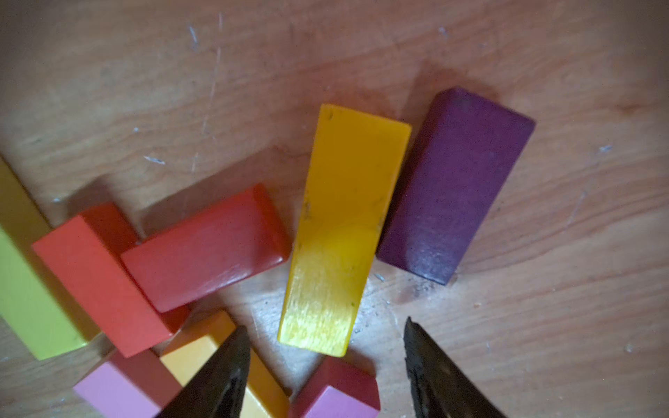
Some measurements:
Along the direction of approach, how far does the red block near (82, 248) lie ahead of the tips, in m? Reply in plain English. Only counting the approach direction, the red block near (82, 248) is forward of the fingertip plane by 0.014 m.
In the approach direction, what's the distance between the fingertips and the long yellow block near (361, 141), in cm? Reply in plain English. In the pointing direction, the distance still to close between the jaws and the long yellow block near (361, 141) is 1.2 cm.
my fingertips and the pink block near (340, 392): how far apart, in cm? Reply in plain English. Right now, the pink block near (340, 392) is 3.1 cm from the gripper tips.
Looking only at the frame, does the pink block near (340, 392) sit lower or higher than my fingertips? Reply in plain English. In the frame, the pink block near (340, 392) appears lower than the fingertips.
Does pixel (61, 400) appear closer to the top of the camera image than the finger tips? No.
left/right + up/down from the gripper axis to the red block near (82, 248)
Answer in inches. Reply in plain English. The sideways and vertical offset from the gripper's axis to the red block near (82, 248) is 3.9 in to the left and 1.2 in up.
